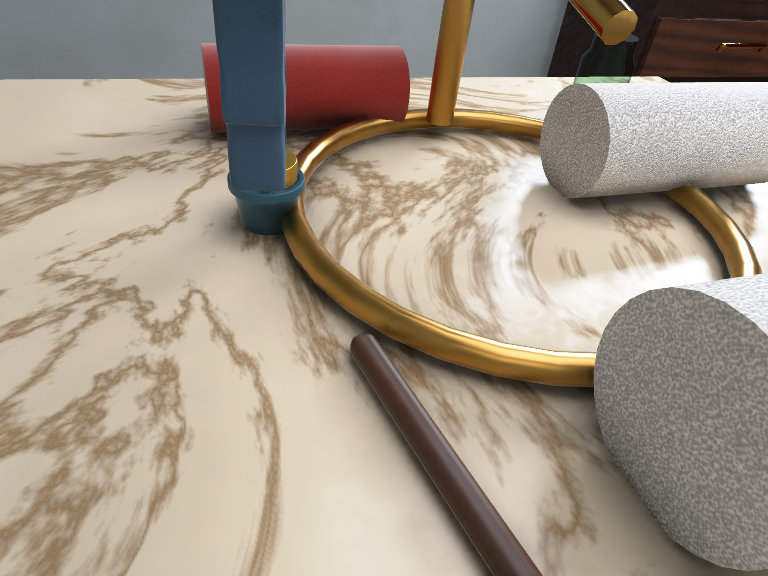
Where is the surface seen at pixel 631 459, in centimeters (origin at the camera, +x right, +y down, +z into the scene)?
(15.6, 10.8, 34.6)

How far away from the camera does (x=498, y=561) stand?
287 mm

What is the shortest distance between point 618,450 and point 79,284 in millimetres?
421

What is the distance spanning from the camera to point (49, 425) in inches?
13.45

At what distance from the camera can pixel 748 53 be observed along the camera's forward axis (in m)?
1.868

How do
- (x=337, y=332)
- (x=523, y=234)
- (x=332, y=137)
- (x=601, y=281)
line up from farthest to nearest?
(x=332, y=137) → (x=523, y=234) → (x=601, y=281) → (x=337, y=332)

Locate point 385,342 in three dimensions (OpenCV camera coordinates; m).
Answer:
(0.001, 0.042, 0.427)

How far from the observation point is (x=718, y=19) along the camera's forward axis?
1.756 metres

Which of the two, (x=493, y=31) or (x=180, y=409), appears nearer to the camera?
(x=180, y=409)

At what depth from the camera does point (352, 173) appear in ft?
2.080

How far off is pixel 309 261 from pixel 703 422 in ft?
0.988

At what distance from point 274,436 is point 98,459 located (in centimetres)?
10.3

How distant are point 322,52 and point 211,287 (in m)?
0.349

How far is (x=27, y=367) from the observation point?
0.374 m

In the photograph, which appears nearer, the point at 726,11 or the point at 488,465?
the point at 488,465

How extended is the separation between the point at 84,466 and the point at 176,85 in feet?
2.030

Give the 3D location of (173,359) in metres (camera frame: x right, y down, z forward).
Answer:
(-0.150, 0.051, 0.393)

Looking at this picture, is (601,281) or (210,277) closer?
(210,277)

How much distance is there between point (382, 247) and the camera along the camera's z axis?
20.69 inches

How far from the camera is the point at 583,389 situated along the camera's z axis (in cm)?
41.0

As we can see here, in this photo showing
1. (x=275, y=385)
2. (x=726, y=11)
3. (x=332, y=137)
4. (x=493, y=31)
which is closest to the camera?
(x=275, y=385)

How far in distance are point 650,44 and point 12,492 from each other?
1.982 m

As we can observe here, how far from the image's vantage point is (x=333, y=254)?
1.670ft
